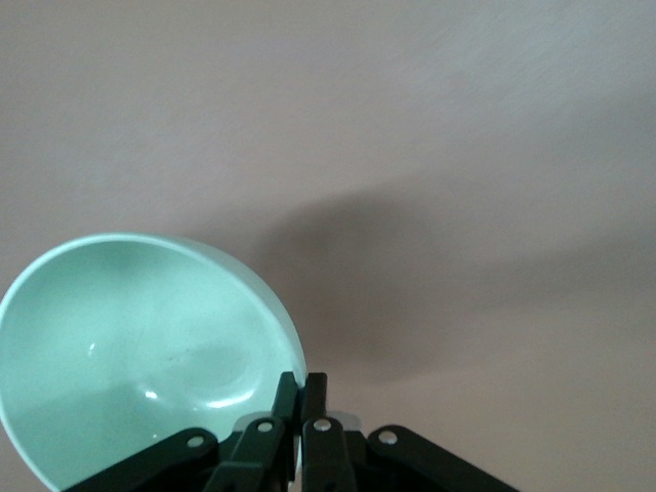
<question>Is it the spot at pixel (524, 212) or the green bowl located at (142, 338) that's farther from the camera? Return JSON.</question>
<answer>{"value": "spot at pixel (524, 212)"}</answer>
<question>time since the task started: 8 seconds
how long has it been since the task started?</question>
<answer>it's been 8 seconds.</answer>
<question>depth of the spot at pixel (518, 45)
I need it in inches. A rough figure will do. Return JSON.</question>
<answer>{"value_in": 9}</answer>
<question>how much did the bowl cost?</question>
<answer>i can't tell its price from a photo.</answer>
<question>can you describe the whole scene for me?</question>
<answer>a pale mint green bowl is at the lower left, with the black gripper's jaws right at its rim. behind it is a plain greyish-beige surface with a soft shadow falling across it. nothing else is around.</answer>
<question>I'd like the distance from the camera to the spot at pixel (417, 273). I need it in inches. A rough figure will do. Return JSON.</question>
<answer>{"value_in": 10}</answer>
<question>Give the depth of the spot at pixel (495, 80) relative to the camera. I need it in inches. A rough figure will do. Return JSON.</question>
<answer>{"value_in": 9}</answer>
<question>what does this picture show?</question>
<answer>it shows a black gripper at the rim of a light green bowl against a plain greyish-beige background.</answer>
